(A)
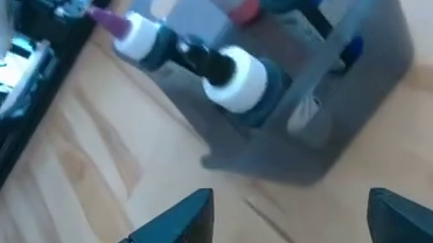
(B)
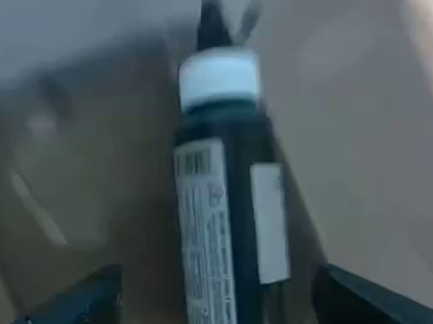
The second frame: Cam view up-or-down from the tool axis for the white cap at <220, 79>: Up.
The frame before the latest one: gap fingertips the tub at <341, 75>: 0.10 m.
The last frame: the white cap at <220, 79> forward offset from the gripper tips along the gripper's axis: 0.03 m.
